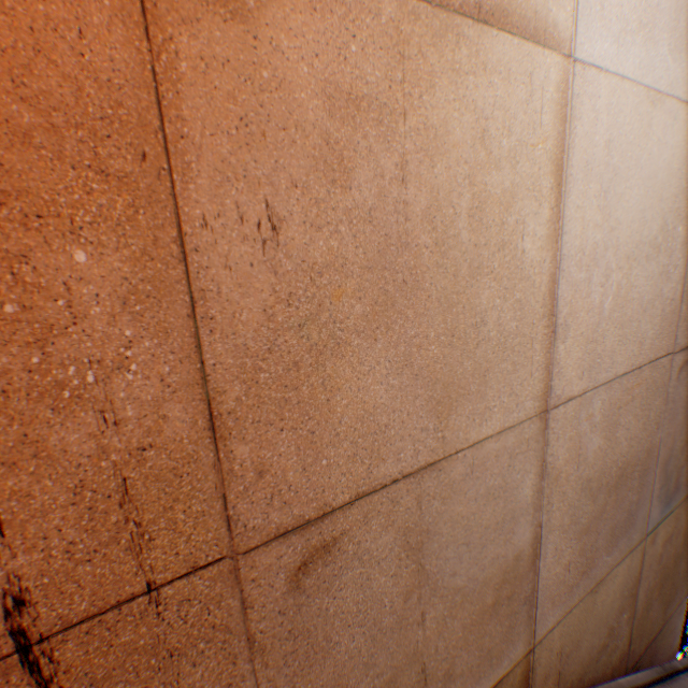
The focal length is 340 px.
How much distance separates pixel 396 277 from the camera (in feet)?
3.60

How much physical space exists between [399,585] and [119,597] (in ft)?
3.20

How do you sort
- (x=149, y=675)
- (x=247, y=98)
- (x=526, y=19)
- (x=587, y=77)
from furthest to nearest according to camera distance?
(x=587, y=77) > (x=526, y=19) > (x=149, y=675) > (x=247, y=98)

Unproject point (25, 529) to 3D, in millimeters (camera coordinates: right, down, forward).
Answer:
(-669, 389, 722)

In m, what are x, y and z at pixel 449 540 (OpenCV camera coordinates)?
(0.45, 0.84, 1.46)

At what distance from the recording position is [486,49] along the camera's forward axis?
1130mm

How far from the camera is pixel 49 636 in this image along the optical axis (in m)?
0.78

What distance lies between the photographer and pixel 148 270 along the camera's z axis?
757 millimetres

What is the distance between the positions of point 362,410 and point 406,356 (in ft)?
0.78

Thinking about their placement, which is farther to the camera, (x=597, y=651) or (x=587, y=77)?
(x=597, y=651)

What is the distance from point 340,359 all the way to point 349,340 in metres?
0.07

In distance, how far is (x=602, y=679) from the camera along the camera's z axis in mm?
2803

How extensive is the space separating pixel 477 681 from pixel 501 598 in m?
0.46

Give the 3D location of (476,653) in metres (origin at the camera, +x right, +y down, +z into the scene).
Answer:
(0.67, 1.55, 1.73)

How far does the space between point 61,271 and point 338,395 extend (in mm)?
726

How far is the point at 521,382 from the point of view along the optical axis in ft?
5.06

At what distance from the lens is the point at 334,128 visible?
916mm

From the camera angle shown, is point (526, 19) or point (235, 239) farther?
point (526, 19)

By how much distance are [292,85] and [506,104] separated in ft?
2.69

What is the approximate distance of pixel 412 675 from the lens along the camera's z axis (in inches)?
58.6

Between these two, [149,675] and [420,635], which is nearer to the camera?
[149,675]

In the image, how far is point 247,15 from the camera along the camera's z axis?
77cm

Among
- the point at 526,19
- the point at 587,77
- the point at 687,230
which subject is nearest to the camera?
the point at 526,19
